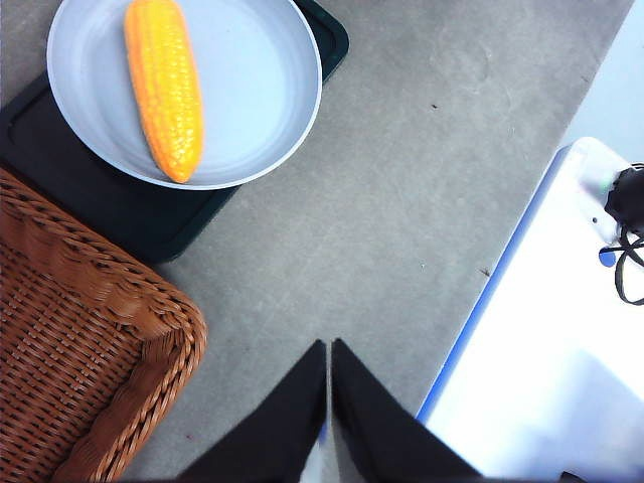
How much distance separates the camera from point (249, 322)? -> 35.8 cm.
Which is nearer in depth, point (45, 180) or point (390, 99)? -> Point (45, 180).
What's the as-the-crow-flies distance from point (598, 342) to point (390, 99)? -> 29.9 cm.
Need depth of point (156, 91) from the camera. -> 33.5 cm.
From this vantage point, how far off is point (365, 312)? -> 38.2 cm.
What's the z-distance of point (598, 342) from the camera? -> 43.0 cm.
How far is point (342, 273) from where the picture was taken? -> 38.4 cm.
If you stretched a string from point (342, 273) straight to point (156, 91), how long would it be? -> 20.0 cm.
